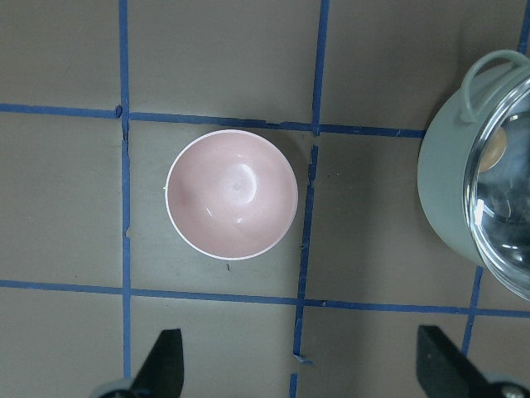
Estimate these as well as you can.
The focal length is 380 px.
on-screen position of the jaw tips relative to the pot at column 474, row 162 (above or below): below
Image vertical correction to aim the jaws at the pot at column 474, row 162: up
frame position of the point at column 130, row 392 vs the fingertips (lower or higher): lower
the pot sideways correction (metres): 0.179 to the right
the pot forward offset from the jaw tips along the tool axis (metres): 0.208
